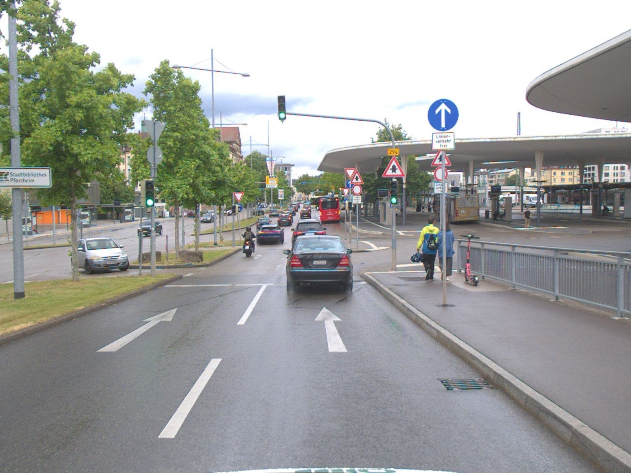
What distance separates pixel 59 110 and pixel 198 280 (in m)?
6.24

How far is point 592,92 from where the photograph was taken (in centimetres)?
2726

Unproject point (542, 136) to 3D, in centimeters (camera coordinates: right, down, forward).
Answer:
(1980, -831, 5571)

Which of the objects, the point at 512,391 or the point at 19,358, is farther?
the point at 19,358

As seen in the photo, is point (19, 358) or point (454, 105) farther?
point (454, 105)

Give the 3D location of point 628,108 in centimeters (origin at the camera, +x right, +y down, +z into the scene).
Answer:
(1523, -593, 3100)

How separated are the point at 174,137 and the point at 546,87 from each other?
16628 mm

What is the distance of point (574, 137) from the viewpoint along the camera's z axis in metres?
54.9

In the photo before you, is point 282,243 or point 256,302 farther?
point 282,243

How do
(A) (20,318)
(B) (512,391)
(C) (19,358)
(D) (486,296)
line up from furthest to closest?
1. (D) (486,296)
2. (A) (20,318)
3. (C) (19,358)
4. (B) (512,391)

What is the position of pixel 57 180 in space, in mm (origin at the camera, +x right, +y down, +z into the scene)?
(-7159, -1485, 17647)

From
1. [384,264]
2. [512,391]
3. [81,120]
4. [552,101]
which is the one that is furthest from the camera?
[552,101]

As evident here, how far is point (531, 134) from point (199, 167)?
36.3 metres

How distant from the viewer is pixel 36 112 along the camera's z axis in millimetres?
17105

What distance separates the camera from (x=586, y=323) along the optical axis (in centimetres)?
935

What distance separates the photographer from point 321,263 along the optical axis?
15.2 meters

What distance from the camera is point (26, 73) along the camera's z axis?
17147 mm

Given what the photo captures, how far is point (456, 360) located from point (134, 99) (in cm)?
1322

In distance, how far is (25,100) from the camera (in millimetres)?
16968

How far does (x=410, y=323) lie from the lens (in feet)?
35.3

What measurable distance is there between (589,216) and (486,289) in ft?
200

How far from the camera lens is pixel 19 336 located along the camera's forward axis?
30.3 feet

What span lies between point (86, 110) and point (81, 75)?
0.89 metres
